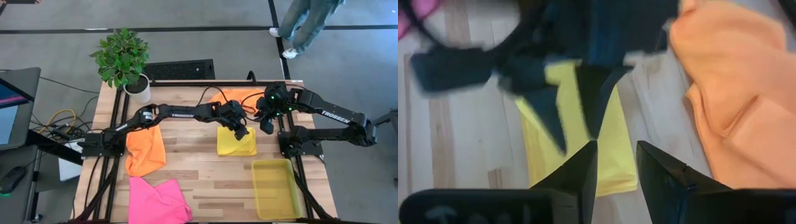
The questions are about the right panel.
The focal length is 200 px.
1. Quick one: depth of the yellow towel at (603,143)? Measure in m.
0.27 m
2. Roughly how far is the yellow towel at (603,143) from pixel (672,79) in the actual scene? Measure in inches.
5 in
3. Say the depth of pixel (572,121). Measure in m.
0.30 m
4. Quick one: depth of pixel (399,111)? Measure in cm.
34 cm
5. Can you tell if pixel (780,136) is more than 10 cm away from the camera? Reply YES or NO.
YES
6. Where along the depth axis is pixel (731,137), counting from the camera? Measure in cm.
25 cm
